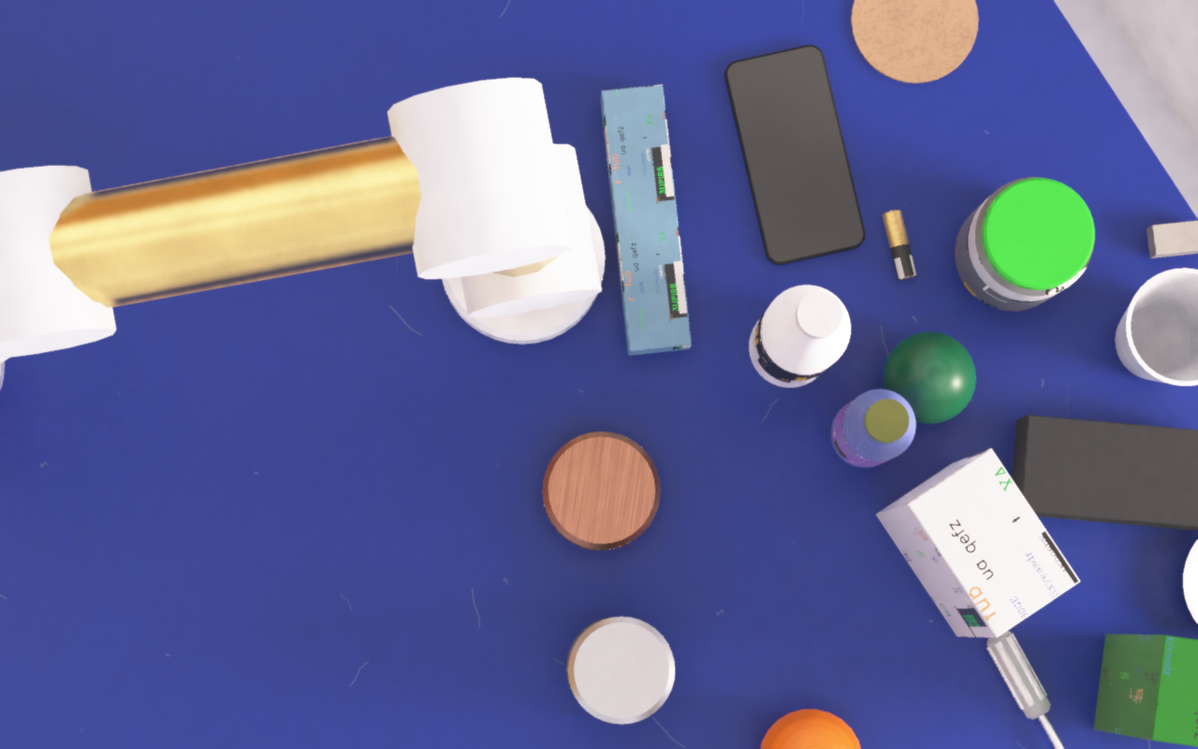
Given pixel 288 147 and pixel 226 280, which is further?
pixel 288 147

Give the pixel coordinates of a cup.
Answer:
[1162,330]

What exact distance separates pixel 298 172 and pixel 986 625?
581 millimetres

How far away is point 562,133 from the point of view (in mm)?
2186

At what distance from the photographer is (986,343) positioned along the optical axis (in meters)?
2.180

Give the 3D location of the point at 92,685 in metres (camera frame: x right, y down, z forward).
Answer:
(-0.367, 0.225, 2.144)

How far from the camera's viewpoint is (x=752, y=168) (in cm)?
217.8

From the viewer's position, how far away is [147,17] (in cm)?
218.6

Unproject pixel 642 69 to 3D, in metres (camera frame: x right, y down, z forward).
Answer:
(0.032, -0.225, 2.191)

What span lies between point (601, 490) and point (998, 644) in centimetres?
30.8

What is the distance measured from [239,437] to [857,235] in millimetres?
477

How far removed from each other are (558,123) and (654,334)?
17.9cm

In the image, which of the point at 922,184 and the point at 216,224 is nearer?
the point at 216,224

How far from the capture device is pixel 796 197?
2.177 meters

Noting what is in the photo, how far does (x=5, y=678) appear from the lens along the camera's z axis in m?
2.143

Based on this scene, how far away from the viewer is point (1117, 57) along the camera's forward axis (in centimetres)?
300.2

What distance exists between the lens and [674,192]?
214.8cm
